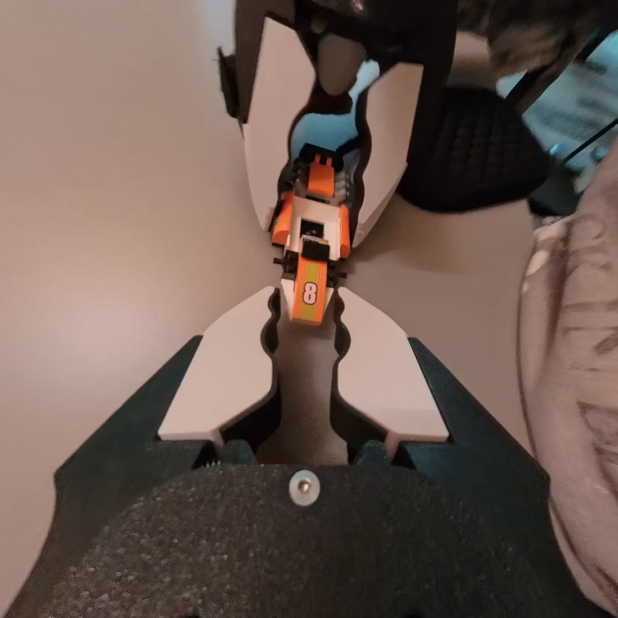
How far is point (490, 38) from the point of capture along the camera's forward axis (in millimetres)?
343

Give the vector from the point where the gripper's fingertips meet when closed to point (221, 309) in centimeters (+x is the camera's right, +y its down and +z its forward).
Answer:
(-5.1, 1.0, 1.1)

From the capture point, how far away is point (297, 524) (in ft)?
0.145

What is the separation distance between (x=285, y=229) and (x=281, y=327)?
2.31 inches

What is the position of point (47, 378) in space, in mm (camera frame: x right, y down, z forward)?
(-126, 34, 125)

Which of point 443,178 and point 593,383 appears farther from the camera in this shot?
point 443,178

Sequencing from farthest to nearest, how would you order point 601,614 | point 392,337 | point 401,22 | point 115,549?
point 601,614 → point 401,22 → point 392,337 → point 115,549

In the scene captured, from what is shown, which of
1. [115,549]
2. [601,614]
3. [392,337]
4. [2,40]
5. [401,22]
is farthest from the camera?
[2,40]

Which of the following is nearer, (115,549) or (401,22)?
(115,549)

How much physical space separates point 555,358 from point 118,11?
0.442m

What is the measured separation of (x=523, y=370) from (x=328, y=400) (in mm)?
150

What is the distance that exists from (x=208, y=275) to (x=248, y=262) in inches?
1.02

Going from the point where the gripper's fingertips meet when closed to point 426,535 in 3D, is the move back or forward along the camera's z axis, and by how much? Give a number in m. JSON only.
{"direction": "back", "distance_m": 0.100}

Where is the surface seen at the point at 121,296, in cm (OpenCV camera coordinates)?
(-10.5, -0.7, 14.5)

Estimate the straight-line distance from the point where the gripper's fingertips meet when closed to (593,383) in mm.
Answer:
190

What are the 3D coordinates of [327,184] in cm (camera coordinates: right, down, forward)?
(1.2, -7.9, 16.5)

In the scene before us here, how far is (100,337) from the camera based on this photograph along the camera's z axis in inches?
5.36

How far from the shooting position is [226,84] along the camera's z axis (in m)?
0.136

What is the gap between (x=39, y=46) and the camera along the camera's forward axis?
18.8cm

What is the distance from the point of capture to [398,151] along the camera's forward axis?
142mm

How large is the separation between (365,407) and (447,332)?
14.4cm

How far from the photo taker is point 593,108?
1.972m

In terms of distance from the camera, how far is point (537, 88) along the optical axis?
0.593m

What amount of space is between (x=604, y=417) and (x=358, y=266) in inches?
6.83

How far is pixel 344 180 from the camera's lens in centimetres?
17.0

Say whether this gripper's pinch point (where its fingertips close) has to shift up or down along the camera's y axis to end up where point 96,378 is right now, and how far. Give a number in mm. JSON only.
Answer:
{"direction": "down", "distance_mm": 44}
